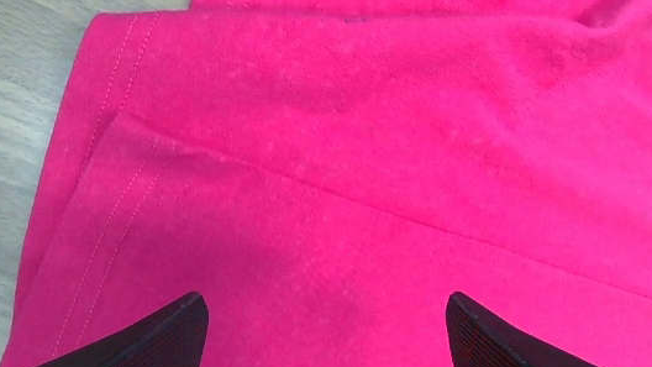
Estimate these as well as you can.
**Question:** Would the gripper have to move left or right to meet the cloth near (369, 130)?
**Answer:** Right!

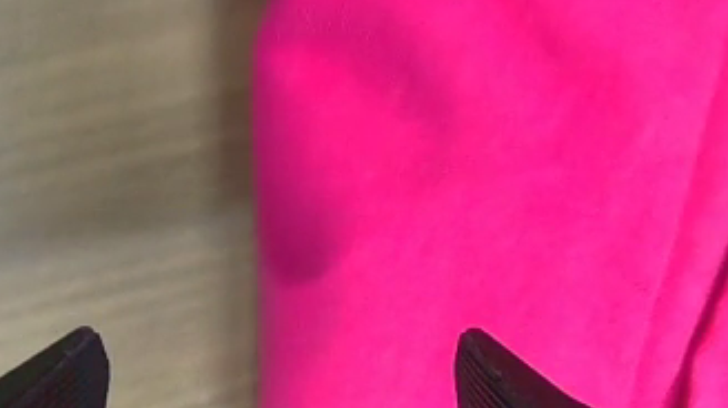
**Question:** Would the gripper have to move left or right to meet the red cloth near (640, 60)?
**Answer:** Right!

